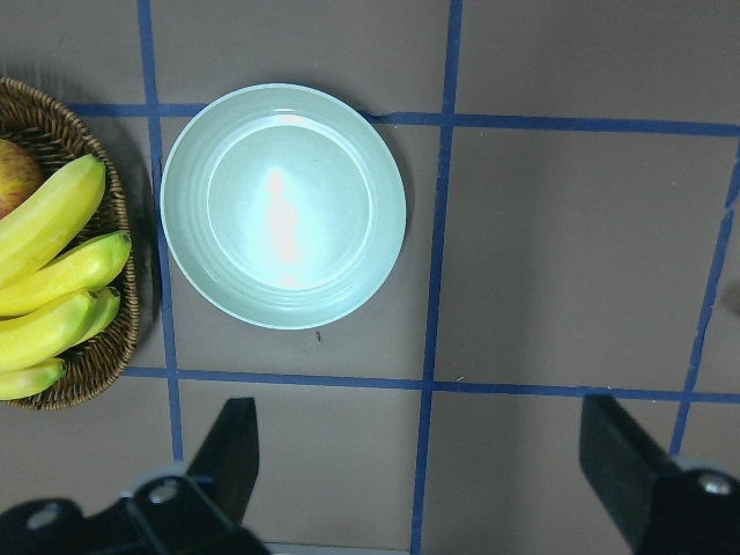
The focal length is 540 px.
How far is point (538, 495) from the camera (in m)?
0.536
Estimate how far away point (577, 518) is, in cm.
54.4
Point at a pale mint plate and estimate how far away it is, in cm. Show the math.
Pixel: (283, 201)
Edge pixels: (161, 206), (405, 206)
Size in the image = 405 - 161 = 244 px
Real size ≈ 19.6 cm
Distance from the camera = focal length * real size / size in the image = 540 * 19.6 / 244 = 43.4 cm
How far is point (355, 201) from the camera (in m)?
0.447
